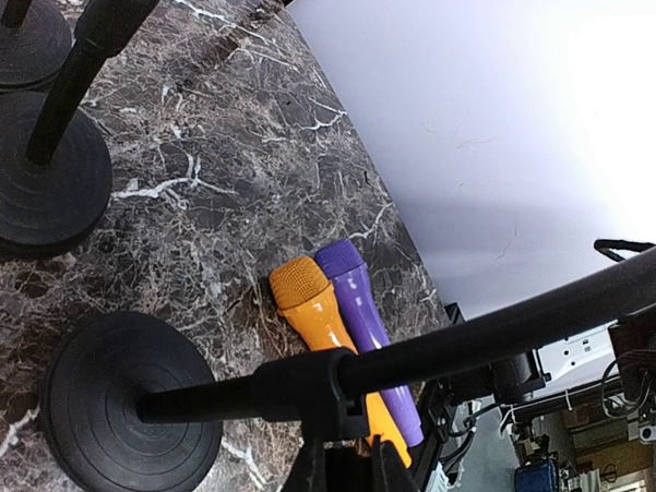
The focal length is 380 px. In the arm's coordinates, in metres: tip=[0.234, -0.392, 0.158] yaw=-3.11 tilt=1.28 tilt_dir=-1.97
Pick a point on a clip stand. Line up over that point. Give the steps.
Clip stand: at (39, 228)
Going straight down, the gripper lands at: (138, 454)
Error right in the image ≈ -0.091 m
Error up in the image ≈ 0.092 m
Image right, in the arm's axes = (cos(yaw), sin(yaw)) = (cos(-3.11), sin(-3.11)) = (-1.000, -0.032)
Image up, in the arm's axes = (-sin(yaw), cos(yaw)) = (0.032, -1.000)
Move = error right × image right + error up × image up = -0.091 × (-1.000, -0.032) + 0.092 × (0.032, -1.000) = (0.094, -0.089) m
Target = tip + move = (0.234, -0.392) + (0.094, -0.089) = (0.328, -0.481) m
Distance to move = √(0.094² + (-0.089)²) = 0.129 m
Lined up before the move (within 0.02 m)? 0.129 ≥ 0.02, so no
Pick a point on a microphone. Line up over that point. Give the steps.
Microphone: at (341, 261)
Going straight down, the gripper lands at: (138, 454)
Error right in the image ≈ 0.136 m
Error up in the image ≈ 0.190 m
Image right, in the arm's axes = (cos(yaw), sin(yaw)) = (cos(-3.11), sin(-3.11)) = (-1.000, -0.032)
Image up, in the arm's axes = (-sin(yaw), cos(yaw)) = (0.032, -1.000)
Move = error right × image right + error up × image up = 0.136 × (-1.000, -0.032) + 0.190 × (0.032, -1.000) = (-0.130, -0.194) m
Target = tip + move = (0.234, -0.392) + (-0.130, -0.194) = (0.104, -0.586) m
Distance to move = √((-0.130)² + (-0.194)²) = 0.234 m
Lined up before the move (within 0.02 m)? 0.234 ≥ 0.02, so no
